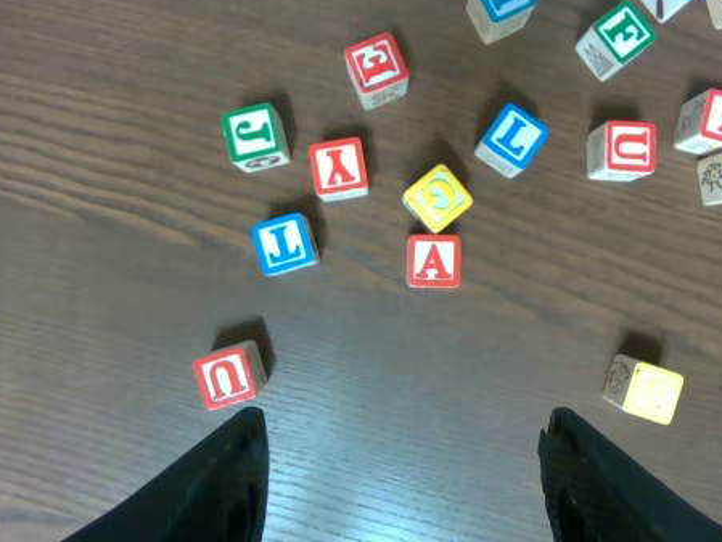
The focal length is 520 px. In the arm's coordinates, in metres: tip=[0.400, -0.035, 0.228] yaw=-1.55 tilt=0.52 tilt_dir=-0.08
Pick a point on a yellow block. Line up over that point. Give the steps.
Yellow block: pixel (438, 198)
Where the gripper would land: (378, 328)
Error right in the picture ≈ 0.034 m
Error up in the picture ≈ 0.077 m
Picture right, in the arm's axes = (cos(yaw), sin(yaw)) = (cos(-1.55), sin(-1.55)) = (0.021, -1.000)
Picture up, in the arm's axes = (-sin(yaw), cos(yaw)) = (1.000, 0.021)
Move = error right * picture right + error up * picture up = 0.034 * (0.021, -1.000) + 0.077 * (1.000, 0.021) = (0.078, -0.032) m
Target = tip + move = (0.400, -0.035) + (0.078, -0.032) = (0.478, -0.067) m
Distance to move = sqrt(0.078^2 + (-0.032)^2) = 0.084 m
Lined up before the move (within 0.02 m)? 0.084 >= 0.02, so no
